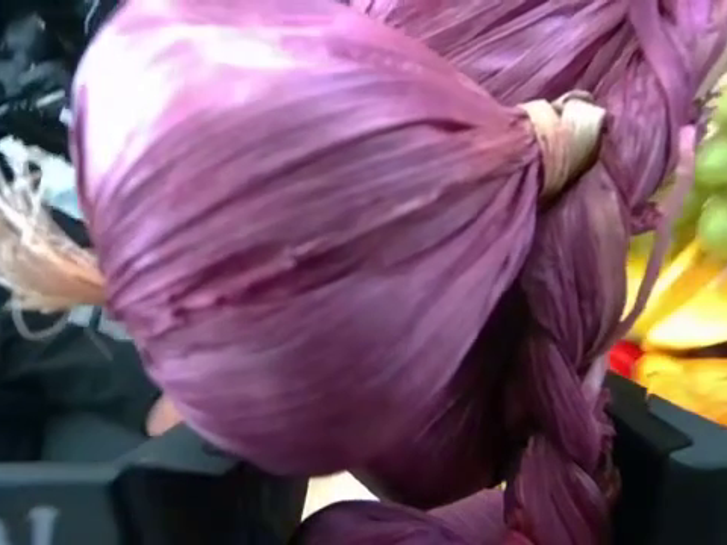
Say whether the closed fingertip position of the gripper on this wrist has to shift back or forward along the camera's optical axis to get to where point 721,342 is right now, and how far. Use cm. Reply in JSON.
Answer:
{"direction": "forward", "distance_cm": 9.0}

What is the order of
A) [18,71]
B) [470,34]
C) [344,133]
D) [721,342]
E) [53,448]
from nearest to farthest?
[344,133] < [470,34] < [721,342] < [18,71] < [53,448]

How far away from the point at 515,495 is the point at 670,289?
7.01 inches

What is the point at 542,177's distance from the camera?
62 mm

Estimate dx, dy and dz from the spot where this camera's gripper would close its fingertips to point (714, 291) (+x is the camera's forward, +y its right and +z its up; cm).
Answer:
(9.4, 13.6, 1.0)

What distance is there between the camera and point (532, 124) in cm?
6.2

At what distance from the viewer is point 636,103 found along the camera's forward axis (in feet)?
0.219

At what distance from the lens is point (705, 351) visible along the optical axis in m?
0.199

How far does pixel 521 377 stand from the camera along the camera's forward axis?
69 mm

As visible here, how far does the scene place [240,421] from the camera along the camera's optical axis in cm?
5.9

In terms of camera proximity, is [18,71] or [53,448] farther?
[53,448]

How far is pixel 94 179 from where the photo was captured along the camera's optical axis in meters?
0.057

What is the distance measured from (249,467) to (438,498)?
33 millimetres

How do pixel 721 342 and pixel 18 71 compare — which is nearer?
pixel 721 342

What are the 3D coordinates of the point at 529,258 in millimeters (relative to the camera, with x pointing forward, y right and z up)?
(64, 22, 2)

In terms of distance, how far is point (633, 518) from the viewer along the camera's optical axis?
0.064 m

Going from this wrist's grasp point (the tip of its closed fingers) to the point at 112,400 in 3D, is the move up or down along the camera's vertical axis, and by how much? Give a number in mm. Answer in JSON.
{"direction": "down", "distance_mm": 127}

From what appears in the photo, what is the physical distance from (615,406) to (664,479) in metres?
0.014

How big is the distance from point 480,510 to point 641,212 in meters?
0.050

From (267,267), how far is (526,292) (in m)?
0.035

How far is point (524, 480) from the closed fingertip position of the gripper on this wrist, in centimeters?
4.3

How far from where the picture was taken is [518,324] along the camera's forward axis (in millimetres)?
68

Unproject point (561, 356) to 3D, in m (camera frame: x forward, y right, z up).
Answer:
(0.065, 0.027, -0.011)

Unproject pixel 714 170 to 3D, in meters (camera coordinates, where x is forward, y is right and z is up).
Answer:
(0.182, 0.134, 0.039)

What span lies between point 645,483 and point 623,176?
0.132ft

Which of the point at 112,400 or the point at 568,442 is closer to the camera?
the point at 568,442

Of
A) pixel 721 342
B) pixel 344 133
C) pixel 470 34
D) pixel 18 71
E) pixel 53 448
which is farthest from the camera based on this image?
pixel 53 448
